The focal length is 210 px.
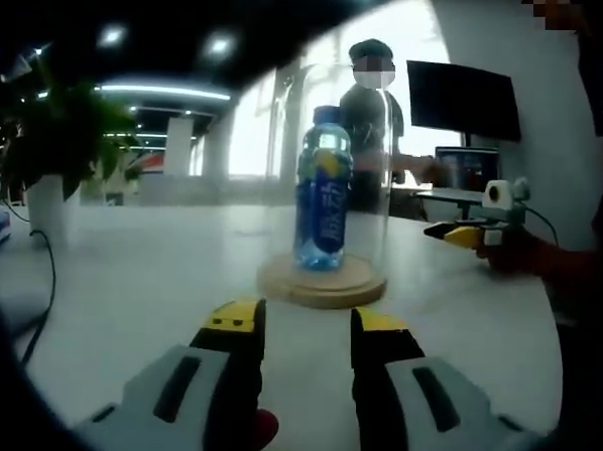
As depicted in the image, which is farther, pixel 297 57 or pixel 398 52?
pixel 297 57

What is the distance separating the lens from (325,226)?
253 mm

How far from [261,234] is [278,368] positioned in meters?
0.433

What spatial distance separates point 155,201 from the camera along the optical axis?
903mm

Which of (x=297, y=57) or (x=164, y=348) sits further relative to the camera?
(x=297, y=57)

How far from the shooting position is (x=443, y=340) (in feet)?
0.442

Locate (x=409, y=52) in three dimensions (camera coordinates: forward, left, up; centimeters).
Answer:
(108.1, -82.6, 133.5)

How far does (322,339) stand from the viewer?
15.7cm

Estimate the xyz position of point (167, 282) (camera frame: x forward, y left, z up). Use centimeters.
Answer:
(22.4, 16.8, -7.4)

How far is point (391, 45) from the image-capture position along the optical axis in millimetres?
1185

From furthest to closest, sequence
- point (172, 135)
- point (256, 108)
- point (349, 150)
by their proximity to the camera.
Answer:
point (172, 135) → point (256, 108) → point (349, 150)

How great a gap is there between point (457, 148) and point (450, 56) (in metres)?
0.806

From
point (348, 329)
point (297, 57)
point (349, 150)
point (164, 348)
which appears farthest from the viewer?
point (297, 57)

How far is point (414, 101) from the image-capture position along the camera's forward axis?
77.8 cm

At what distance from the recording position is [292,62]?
90.57 inches

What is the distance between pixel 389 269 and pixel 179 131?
18.361 feet

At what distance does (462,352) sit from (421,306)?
86mm

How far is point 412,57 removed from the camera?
1075 mm

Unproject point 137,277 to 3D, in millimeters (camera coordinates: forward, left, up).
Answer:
(216, 219, -72)

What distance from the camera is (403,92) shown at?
121.5 centimetres

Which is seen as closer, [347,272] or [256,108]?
[347,272]

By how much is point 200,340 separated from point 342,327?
13.6 cm

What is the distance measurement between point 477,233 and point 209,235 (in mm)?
540
